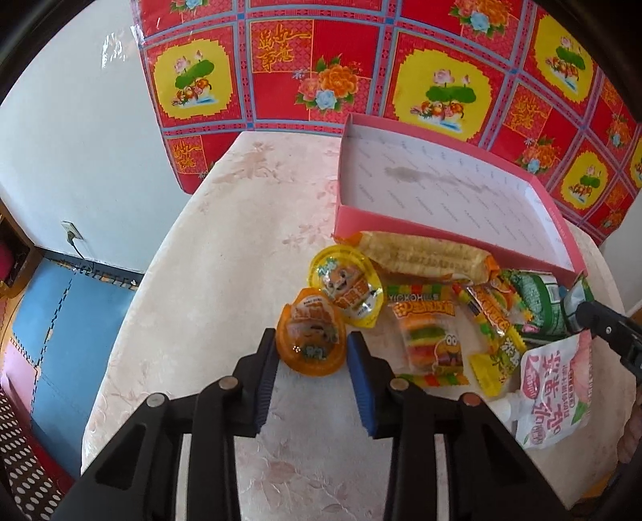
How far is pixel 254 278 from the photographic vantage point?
0.147 meters

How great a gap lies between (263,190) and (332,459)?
0.635 ft

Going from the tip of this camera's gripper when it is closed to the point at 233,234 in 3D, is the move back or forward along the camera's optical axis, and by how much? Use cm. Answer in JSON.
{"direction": "forward", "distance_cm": 3.4}

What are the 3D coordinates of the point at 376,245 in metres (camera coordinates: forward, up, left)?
(0.118, 0.013, -0.032)

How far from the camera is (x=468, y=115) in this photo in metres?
0.195

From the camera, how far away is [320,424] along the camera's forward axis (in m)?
0.104

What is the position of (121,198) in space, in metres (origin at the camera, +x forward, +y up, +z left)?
(0.400, 0.162, 0.412)

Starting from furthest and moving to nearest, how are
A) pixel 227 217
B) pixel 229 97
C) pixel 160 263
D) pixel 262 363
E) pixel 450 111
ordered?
pixel 229 97, pixel 450 111, pixel 227 217, pixel 160 263, pixel 262 363

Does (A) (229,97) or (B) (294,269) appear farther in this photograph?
(A) (229,97)

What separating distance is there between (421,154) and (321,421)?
287 millimetres

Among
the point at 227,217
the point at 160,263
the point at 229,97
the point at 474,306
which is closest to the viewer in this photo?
the point at 474,306

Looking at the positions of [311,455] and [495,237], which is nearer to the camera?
[311,455]

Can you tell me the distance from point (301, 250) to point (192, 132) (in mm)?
256

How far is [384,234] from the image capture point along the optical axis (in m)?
0.119

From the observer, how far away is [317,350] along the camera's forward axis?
109mm

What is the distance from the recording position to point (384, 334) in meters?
0.132

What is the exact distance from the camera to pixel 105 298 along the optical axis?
0.722 m

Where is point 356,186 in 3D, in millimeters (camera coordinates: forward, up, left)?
(199, 74, -39)

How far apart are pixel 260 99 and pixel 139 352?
27.6 cm

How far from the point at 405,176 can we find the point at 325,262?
0.146 metres

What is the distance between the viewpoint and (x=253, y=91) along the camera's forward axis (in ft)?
0.715

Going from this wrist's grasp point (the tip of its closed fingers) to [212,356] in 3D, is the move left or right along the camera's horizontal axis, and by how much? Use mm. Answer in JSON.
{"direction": "left", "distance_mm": 52}

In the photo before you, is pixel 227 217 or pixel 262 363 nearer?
pixel 262 363

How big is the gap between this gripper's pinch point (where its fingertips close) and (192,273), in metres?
0.084

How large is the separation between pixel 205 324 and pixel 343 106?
0.838ft

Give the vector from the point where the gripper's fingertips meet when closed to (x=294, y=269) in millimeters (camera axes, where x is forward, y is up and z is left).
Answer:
(22, 37, 10)

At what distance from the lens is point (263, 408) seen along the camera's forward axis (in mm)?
79
